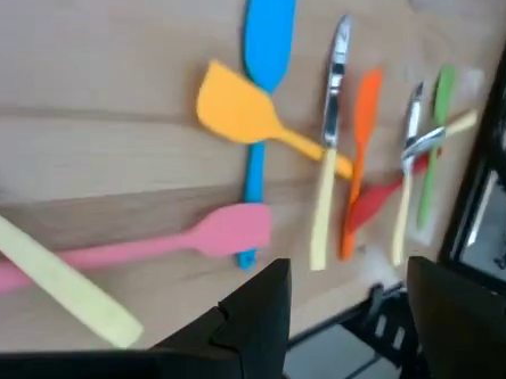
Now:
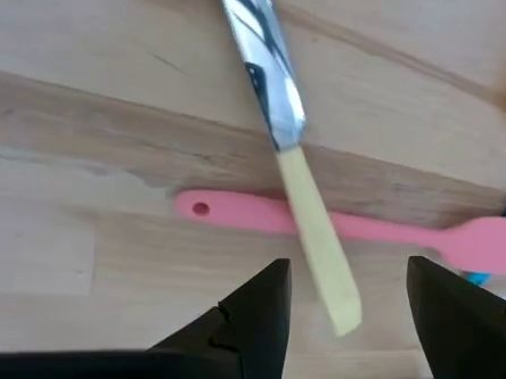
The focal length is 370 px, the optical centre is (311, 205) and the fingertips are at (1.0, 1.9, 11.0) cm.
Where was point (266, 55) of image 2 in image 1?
out of view
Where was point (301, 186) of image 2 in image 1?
[13, 242]
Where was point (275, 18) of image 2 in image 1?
out of view
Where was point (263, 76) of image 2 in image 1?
out of view
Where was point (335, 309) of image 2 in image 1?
[105, 327]
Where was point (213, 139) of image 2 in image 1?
out of view
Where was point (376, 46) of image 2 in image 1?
[38, 111]
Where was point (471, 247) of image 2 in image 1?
[222, 236]
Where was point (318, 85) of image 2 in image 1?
out of view
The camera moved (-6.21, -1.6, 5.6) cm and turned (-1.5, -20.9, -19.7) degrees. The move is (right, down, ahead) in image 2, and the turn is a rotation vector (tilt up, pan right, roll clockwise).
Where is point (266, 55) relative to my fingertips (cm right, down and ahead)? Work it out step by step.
Same point in image 1: out of view, so can't triangulate
Depth ≈ 12.4 cm
Right of the camera = (x − centre x) × depth ÷ focal length = (266 − 311) × 12.4 ÷ 370 = -1.5 cm
Down from the camera = (y − centre y) × depth ÷ focal length = (55 − 205) × 12.4 ÷ 370 = -5.0 cm
Offset = (right, down, depth) − fingertips = (-1.5, -5.0, 12.4) − (1.0, 1.9, 11.0) = (-2.5, -6.9, 1.4) cm
Would the fingertips close on that exact spot? no
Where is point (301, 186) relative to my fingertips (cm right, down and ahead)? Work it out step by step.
Same point in image 1: (13, 242)
Lens distortion: small
Without the rotation = (13, 242) rotated by (1.5, 20.9, 19.7) degrees = (194, 163)
Disparity in x = 194 − 301 = -107 px
Pixels from centre = 194 − 311 = -117 px
Depth = (focal length × move right − pixels from centre × move ahead) ÷ disparity = (370 × (-6.21) − (-117) × 5.6) ÷ (-107) = (-2297.7 − (-655.2)) ÷ (-107) = -1642.5 ÷ (-107) = 15.4 cm
Right of the camera = (x − centre x) × depth ÷ focal length = (301 − 311) × 15.4 ÷ 370 = -0.4 cm
Down from the camera = (y − centre y) × depth ÷ focal length = (186 − 205) × 15.4 ÷ 370 = -0.8 cm
Offset = (right, down, depth) − fingertips = (-0.4, -0.8, 15.4) − (1.0, 1.9, 11.0) = (-1.4, -2.7, 4.4) cm
Would the fingertips close on that exact spot? no
